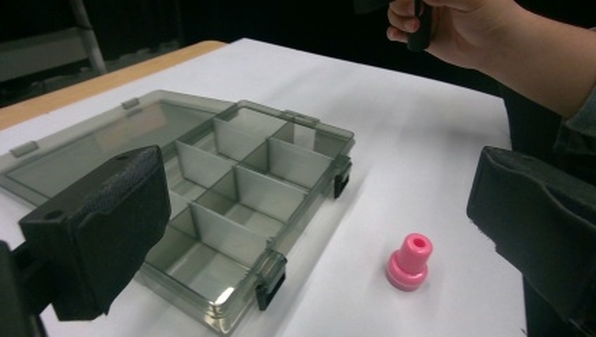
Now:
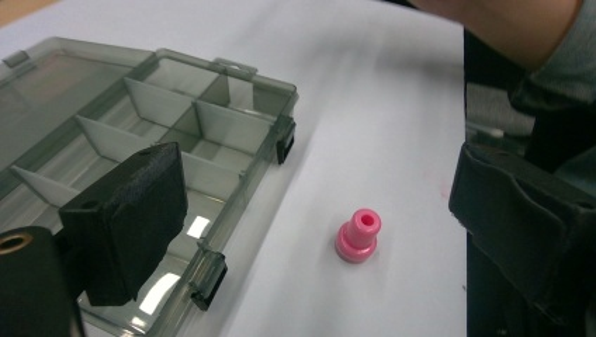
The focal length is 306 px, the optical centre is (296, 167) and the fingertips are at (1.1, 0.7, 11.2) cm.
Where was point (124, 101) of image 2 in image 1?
[209, 137]
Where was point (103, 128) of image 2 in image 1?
[194, 151]
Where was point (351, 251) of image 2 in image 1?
[403, 276]
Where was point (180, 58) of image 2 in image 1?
[257, 108]
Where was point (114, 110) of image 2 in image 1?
[201, 142]
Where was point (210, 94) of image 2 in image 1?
[278, 136]
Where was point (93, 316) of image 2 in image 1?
[180, 285]
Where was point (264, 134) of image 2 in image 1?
[325, 167]
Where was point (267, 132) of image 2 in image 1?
[328, 166]
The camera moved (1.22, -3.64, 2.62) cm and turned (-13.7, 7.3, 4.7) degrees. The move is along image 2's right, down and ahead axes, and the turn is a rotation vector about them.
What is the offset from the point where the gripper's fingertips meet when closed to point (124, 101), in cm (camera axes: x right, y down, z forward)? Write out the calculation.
Same point in image 1: (209, 137)
Lens distortion: small
Without the rotation = (209, 137) rotated by (13.7, -7.3, -4.7) degrees = (153, 66)
Shift in y = 66 - 101 = -35 px
Pixels from centre = 66 - 167 = -101 px
Depth = (focal length × move down - pixels from centre × move ahead) / shift = (306 × (-3.64) - (-101) × 2.62) / (-35) = (-1113.84 - (-264.62)) / (-35) = -849.22 / (-35) = 24.3 cm
Right of the camera ≈ -13.8 cm
Down from the camera ≈ -5.3 cm
Offset = (right, down, depth) - fingertips = (-13.8, -5.3, 24.3) - (1.1, 0.7, 11.2) = (-14.9, -6.0, 13.1) cm
Between the fingers? no
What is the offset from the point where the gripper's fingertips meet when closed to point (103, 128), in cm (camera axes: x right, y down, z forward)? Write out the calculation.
Same point in image 1: (194, 151)
Lens distortion: small
Without the rotation = (194, 151) rotated by (13.7, -7.3, -4.7) degrees = (139, 83)
Shift in y = 83 - 128 = -45 px
Pixels from centre = 83 - 167 = -84 px
Depth = (focal length × move down - pixels from centre × move ahead) / shift = (306 × (-3.64) - (-84) × 2.62) / (-45) = (-1113.84 - (-220.08)) / (-45) = -893.76 / (-45) = 19.9 cm
Right of the camera ≈ -12.8 cm
Down from the camera ≈ -2.6 cm
Offset = (right, down, depth) - fingertips = (-12.8, -2.6, 19.9) - (1.1, 0.7, 11.2) = (-13.9, -3.3, 8.7) cm
Between the fingers? no
